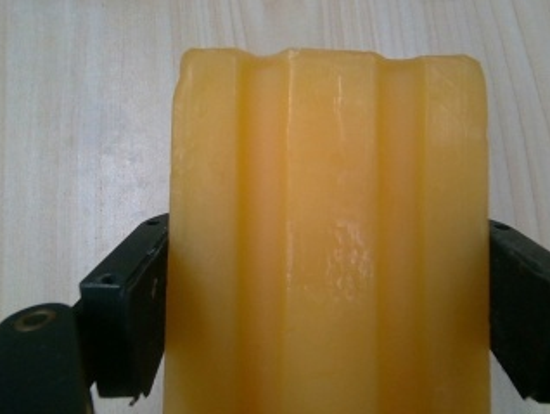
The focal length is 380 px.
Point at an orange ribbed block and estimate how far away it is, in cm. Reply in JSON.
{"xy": [327, 290], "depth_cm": 7.5}
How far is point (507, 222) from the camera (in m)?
0.179
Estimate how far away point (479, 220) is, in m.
0.078
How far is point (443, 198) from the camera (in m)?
0.077
